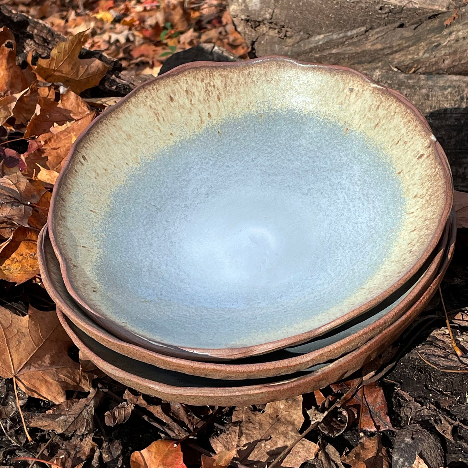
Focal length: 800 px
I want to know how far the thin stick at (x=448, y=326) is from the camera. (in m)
0.450 metres
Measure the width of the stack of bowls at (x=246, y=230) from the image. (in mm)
219 millimetres
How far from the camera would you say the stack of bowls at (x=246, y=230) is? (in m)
0.441 metres
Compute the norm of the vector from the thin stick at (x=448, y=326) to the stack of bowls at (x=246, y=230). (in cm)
12.6 centimetres
